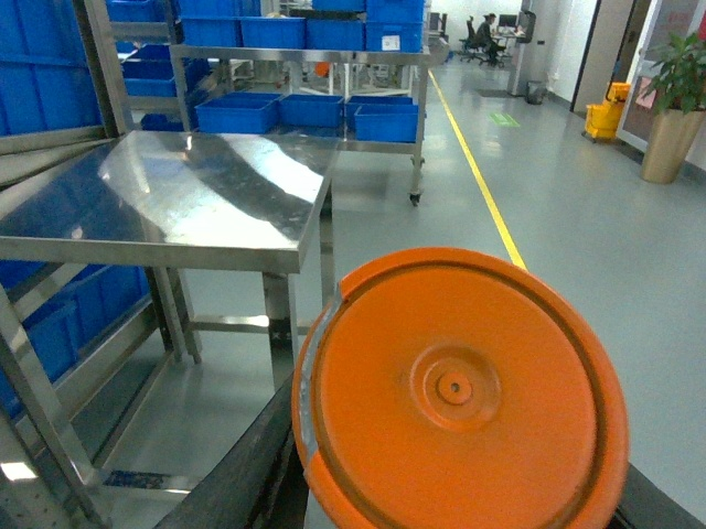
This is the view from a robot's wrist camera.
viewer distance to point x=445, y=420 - 6.6 centimeters
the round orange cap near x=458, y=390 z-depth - 6.7 centimeters
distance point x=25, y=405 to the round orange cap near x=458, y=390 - 96.9 centimeters
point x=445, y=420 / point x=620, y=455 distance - 2.4 centimeters
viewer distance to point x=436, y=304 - 6.8 centimeters
